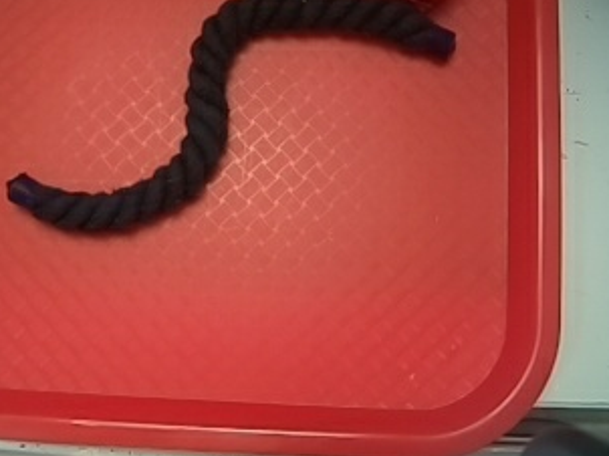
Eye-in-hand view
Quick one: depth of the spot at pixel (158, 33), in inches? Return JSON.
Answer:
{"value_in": 12.2}
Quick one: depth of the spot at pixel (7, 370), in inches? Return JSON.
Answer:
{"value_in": 11.1}
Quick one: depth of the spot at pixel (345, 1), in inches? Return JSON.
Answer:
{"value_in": 12.1}
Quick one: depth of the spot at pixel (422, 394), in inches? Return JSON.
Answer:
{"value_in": 11.7}
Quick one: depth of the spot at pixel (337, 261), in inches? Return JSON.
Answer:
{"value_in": 11.9}
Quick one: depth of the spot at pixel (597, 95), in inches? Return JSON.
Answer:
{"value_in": 13.1}
